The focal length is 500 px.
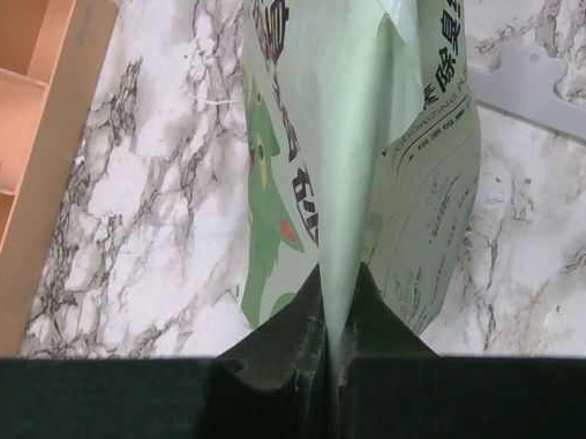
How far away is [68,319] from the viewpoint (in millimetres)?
406

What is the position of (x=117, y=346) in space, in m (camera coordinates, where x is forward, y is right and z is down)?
(0.393, -0.128, 0.094)

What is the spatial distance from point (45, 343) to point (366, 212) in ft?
1.23

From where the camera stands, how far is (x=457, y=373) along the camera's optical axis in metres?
0.03

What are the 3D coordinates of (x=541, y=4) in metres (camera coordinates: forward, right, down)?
(0.324, 0.174, -0.152)

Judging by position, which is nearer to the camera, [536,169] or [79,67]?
[536,169]

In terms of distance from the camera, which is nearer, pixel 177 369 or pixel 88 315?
pixel 177 369

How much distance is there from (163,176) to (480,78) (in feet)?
0.80

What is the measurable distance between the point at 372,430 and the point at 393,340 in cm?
5.6

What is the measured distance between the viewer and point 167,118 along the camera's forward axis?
0.40 meters

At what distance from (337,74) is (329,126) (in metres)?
0.01

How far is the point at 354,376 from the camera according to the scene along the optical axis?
0.04 m

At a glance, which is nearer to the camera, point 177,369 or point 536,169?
point 177,369

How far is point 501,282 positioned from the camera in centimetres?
31.9

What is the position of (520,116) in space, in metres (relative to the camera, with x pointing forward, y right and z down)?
(0.321, 0.156, -0.070)

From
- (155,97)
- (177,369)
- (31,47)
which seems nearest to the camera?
(177,369)

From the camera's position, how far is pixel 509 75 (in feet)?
1.04

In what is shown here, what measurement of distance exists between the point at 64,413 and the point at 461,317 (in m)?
0.32

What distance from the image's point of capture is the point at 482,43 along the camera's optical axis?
0.33m

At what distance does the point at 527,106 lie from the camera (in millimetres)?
316

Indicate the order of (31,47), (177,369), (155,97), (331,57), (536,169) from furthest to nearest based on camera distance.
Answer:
1. (31,47)
2. (155,97)
3. (536,169)
4. (331,57)
5. (177,369)

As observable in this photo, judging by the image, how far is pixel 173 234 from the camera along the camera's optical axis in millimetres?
387
